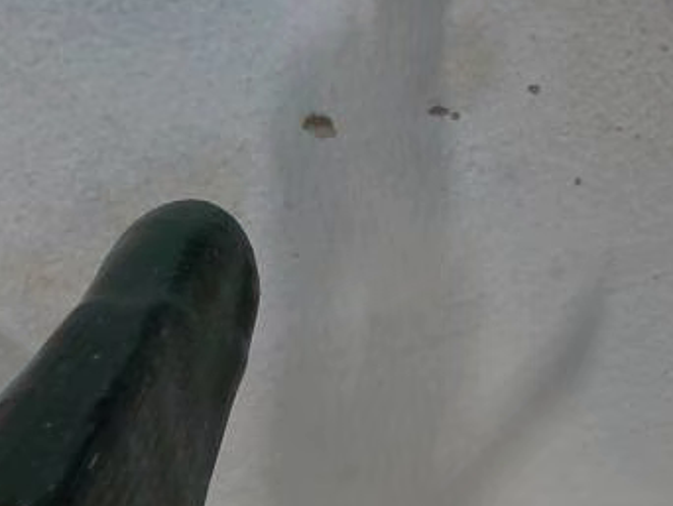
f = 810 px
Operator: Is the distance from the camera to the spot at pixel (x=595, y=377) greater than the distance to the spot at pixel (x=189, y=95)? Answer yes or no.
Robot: Yes.
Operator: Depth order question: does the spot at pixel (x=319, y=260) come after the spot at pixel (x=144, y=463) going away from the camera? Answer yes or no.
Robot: Yes.
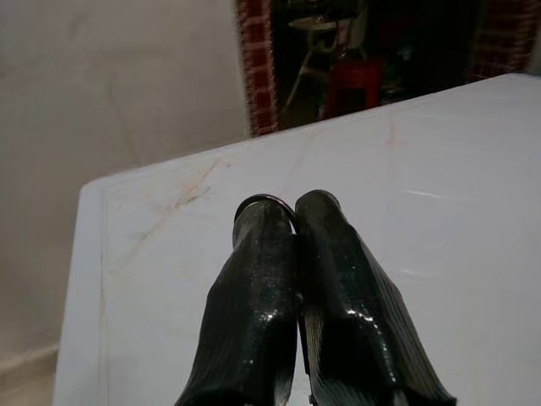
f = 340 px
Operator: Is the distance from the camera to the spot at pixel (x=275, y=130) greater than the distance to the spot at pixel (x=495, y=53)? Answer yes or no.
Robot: No.
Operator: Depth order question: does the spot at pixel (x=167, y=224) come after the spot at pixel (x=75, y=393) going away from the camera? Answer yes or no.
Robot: Yes.
